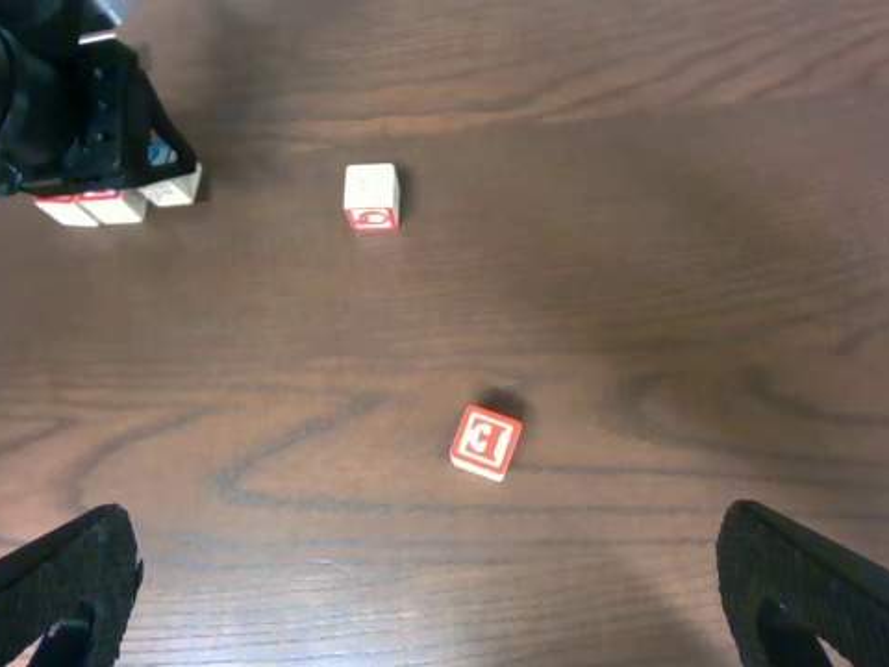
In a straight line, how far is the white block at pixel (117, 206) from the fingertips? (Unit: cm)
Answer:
37.5 cm.
